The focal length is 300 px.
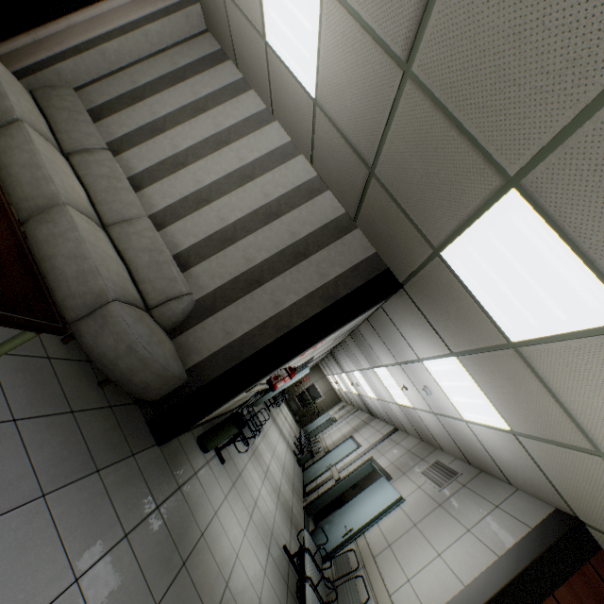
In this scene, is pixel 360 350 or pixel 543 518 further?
pixel 360 350

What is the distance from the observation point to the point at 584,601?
293 cm

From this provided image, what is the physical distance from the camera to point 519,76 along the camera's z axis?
1.46 meters

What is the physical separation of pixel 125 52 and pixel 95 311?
4.14 metres

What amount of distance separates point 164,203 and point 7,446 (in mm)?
3079

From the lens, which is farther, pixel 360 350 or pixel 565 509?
pixel 360 350

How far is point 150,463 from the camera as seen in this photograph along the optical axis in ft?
9.58

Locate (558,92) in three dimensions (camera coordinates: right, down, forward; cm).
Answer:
(115, -94, 136)

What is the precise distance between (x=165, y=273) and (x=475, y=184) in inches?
126

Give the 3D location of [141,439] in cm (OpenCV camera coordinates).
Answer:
(-160, 137, 301)

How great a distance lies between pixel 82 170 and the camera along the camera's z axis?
3.82 metres

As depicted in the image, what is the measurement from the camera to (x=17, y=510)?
162cm

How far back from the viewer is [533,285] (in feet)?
6.66

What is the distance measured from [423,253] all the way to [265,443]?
693cm

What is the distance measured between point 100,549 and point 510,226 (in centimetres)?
334

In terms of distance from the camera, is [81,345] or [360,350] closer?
[81,345]

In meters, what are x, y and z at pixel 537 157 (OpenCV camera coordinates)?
(1.24, -0.76, 1.59)

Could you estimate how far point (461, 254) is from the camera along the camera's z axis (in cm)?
248

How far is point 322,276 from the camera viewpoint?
147 inches

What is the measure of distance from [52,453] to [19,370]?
64cm

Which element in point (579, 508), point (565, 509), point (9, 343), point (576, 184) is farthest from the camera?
point (565, 509)

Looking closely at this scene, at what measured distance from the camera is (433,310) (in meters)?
3.35

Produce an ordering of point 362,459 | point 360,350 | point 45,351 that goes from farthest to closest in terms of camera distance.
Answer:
point 362,459, point 360,350, point 45,351
